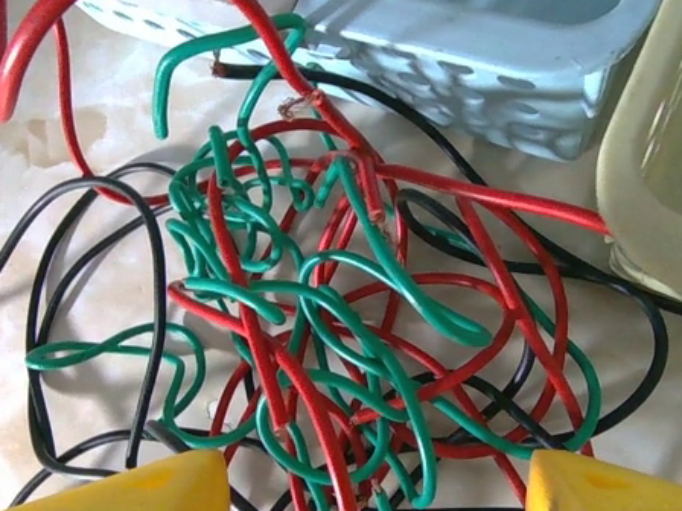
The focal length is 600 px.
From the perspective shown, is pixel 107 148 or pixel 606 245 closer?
pixel 606 245

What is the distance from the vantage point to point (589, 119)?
0.451 ft

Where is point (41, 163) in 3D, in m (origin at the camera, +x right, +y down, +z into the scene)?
(-0.119, -0.037, 0.245)

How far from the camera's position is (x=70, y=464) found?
0.211m

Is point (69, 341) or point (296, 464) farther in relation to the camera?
point (69, 341)

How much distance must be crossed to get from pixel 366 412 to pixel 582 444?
53mm

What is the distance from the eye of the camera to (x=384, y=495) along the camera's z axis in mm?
161

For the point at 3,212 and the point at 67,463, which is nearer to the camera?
the point at 67,463

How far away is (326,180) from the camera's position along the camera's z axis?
0.188 meters

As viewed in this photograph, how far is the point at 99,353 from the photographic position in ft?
0.662

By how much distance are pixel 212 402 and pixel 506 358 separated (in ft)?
0.315

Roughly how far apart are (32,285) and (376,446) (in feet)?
0.508

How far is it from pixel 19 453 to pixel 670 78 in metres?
0.232

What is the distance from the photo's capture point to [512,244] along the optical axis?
17.7cm

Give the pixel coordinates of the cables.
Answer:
[344, 324]

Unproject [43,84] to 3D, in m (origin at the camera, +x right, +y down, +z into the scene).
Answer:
(-0.123, -0.071, 0.254)

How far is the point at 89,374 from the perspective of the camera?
0.216 metres

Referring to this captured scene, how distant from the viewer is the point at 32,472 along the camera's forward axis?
8.48 inches
